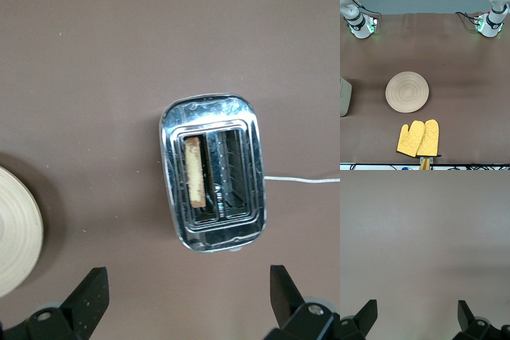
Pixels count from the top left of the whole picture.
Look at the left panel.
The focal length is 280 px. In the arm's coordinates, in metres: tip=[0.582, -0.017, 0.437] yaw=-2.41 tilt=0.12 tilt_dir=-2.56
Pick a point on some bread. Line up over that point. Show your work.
Bread: pixel (194, 181)
Spot straight below the gripper: (179, 187)
Error right in the image ≈ 0.024 m
Error up in the image ≈ 0.008 m
Image right, in the arm's axes = (cos(yaw), sin(yaw)) = (cos(-2.41), sin(-2.41)) = (-0.744, -0.668)
Image up, in the arm's axes = (-sin(yaw), cos(yaw)) = (0.668, -0.744)
Move = error right × image right + error up × image up = 0.024 × (-0.744, -0.668) + 0.008 × (0.668, -0.744) = (-0.013, -0.022) m
New position = tip + move = (0.582, -0.017) + (-0.013, -0.022) = (0.569, -0.039) m
Length of the move = √((-0.013)² + (-0.022)²) = 0.026 m
Already lined up (within 0.02 m)? 0.026 ≥ 0.02, so no
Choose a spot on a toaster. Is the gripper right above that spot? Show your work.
Toaster: pixel (213, 173)
Spot straight below the gripper: (179, 187)
Error right in the image ≈ 0.053 m
Error up in the image ≈ 0.021 m
Image right, in the arm's axes = (cos(yaw), sin(yaw)) = (cos(-2.41), sin(-2.41)) = (-0.744, -0.668)
Image up, in the arm's axes = (-sin(yaw), cos(yaw)) = (0.668, -0.744)
Move = error right × image right + error up × image up = 0.053 × (-0.744, -0.668) + 0.021 × (0.668, -0.744) = (-0.025, -0.051) m
New position = tip + move = (0.582, -0.017) + (-0.025, -0.051) = (0.557, -0.068) m
Length of the move = √((-0.025)² + (-0.051)²) = 0.057 m
Lined up (within 0.02 m)? 0.057 ≥ 0.02, so no
